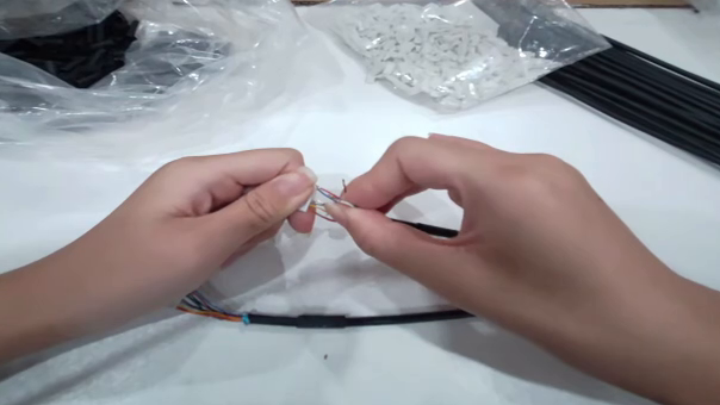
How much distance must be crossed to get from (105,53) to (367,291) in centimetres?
26.5

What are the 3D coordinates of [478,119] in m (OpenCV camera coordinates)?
(0.081, -0.075, 0.251)

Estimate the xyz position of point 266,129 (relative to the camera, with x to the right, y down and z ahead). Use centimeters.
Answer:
(-5.9, -6.1, 22.6)

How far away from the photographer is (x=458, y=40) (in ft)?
0.84

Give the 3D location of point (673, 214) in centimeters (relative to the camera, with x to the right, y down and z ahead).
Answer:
(18.0, 0.7, 23.5)

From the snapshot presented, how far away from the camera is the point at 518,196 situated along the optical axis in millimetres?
101

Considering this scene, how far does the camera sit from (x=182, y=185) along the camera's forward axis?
0.424ft

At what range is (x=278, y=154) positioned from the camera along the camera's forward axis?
0.15 metres

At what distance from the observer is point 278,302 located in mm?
183

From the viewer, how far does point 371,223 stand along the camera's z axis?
13.8cm

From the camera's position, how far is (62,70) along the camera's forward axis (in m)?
0.22

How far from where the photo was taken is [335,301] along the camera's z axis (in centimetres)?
18.6

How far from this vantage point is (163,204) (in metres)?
0.13
